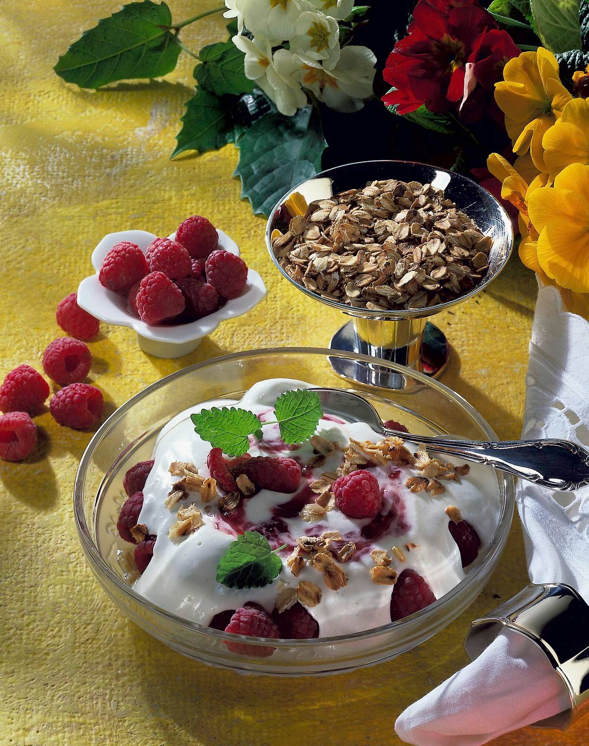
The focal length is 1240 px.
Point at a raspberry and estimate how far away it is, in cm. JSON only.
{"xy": [273, 473], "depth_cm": 48.7}
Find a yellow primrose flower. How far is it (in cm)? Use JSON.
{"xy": [531, 100], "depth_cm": 54.6}
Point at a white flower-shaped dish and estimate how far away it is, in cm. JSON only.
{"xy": [161, 332], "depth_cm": 56.9}
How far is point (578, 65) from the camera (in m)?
0.557
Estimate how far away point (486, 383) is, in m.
0.589
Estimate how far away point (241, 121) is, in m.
0.717
